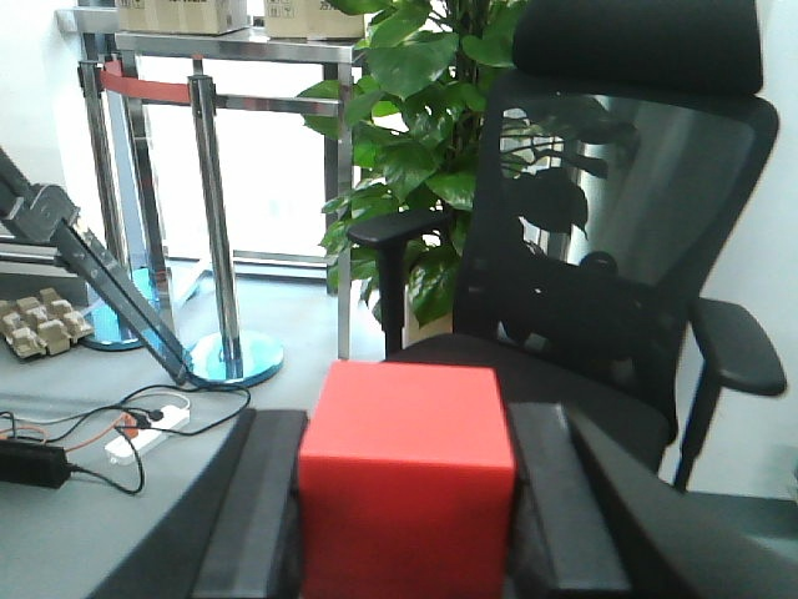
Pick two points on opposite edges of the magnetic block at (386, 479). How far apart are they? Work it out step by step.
Actual span ≈ 3.0 cm
Edge pixels: (298, 479), (515, 479)
Span in the image = 515 - 298 = 217 px
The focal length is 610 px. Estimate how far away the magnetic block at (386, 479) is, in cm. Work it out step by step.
Distance from the camera = focal length · actual span / span in the image = 610 · 3.0 / 217 = 8.4 cm
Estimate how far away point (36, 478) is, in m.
1.408
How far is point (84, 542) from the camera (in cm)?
127.9
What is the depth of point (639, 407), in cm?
103.7
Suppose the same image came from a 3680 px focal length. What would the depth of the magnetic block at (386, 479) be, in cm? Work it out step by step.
Distance from the camera = focal length · actual span / span in the image = 3680 · 3.0 / 217 = 50.9 cm
